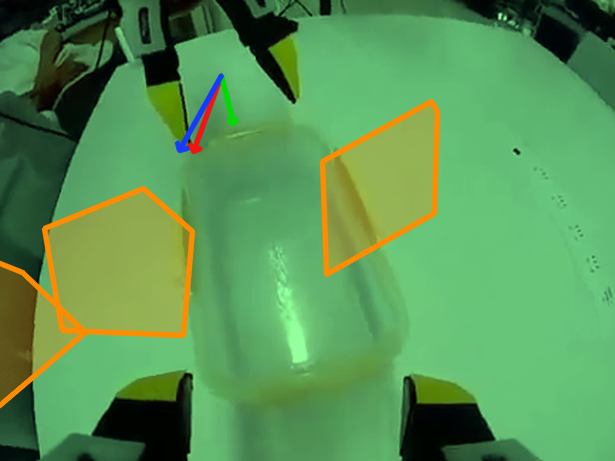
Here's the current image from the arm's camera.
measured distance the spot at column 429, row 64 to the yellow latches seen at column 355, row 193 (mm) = 324
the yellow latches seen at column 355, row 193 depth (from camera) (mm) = 271
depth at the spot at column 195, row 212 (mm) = 267
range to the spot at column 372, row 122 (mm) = 326
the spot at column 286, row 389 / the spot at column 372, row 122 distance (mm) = 288
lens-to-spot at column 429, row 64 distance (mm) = 413
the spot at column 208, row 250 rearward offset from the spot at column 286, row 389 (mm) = 60
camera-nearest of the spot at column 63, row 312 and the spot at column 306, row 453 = spot at column 306, row 453
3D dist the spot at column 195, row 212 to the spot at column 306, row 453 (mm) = 225
